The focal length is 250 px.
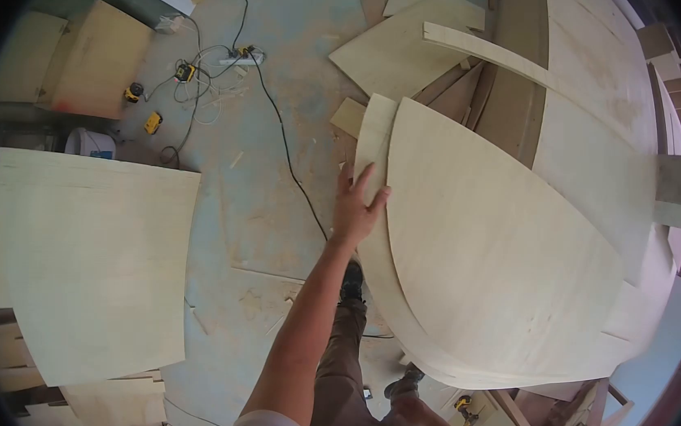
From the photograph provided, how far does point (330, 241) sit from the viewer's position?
0.452 metres

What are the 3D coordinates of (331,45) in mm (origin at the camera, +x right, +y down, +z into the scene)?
(-42, -767, 965)

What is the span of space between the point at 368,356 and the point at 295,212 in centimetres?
82.5

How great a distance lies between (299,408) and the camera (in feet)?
0.845

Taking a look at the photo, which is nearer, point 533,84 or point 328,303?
point 328,303

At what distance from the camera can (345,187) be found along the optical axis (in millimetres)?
491

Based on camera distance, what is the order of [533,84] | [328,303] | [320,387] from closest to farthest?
1. [328,303]
2. [320,387]
3. [533,84]

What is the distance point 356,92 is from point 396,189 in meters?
0.669

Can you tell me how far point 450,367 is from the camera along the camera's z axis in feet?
1.791

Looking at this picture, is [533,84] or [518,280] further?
[533,84]

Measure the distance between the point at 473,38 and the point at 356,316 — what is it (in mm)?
1015

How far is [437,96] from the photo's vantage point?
3.161ft

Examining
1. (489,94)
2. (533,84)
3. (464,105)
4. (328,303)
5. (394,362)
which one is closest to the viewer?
(328,303)

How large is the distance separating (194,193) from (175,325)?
0.819m

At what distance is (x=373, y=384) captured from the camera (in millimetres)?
1147

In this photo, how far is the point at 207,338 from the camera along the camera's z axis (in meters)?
1.182

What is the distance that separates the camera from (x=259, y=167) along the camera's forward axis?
1048 millimetres

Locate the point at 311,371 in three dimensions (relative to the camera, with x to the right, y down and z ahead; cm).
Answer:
(-4.3, 23.2, 31.5)

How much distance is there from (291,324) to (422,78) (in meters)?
1.055

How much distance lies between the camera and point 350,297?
1.044m

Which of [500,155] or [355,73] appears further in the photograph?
[355,73]

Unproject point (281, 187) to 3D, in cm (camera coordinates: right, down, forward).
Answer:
(-25.3, -11.0, 105.7)

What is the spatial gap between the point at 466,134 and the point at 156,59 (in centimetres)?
164.1
